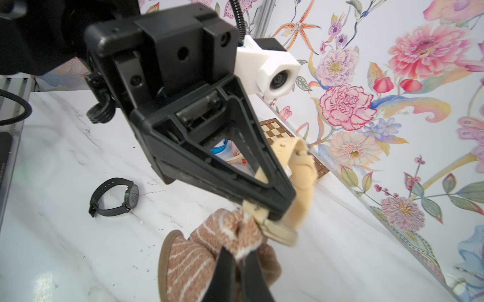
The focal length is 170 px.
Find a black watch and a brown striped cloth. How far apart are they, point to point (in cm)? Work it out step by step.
Black watch: pixel (131, 194), depth ≈ 30.8 cm
Brown striped cloth: pixel (225, 232), depth ≈ 8.2 cm
Offset across the image ≈ 19.0 cm
Depth offset = 30.8 - 8.2 = 22.6 cm
Total distance = sqrt(offset across the image^2 + depth offset^2) = sqrt(19.0^2 + 22.6^2) = 29.5 cm
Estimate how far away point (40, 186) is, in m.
0.30
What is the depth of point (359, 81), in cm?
49.1
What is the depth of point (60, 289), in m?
0.23
